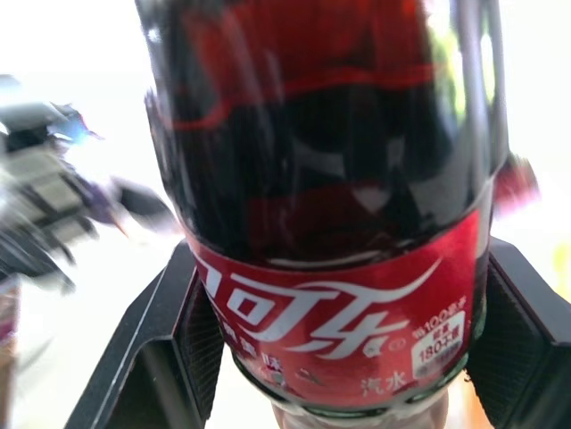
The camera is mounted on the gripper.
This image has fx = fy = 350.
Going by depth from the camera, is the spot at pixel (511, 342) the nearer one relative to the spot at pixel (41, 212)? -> Yes
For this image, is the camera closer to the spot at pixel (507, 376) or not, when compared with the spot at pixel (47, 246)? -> Yes
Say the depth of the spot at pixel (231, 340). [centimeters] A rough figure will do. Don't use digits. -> Six centimetres
